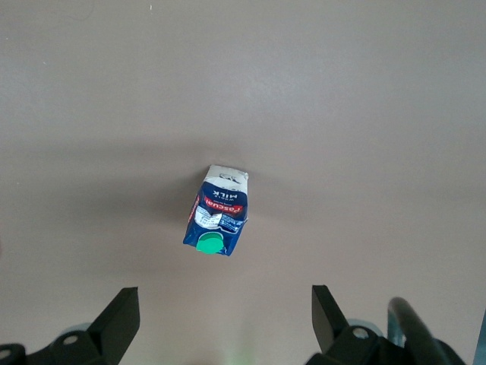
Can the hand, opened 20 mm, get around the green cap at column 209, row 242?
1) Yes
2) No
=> 2)
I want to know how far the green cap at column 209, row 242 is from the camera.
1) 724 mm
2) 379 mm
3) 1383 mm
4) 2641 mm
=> 2)
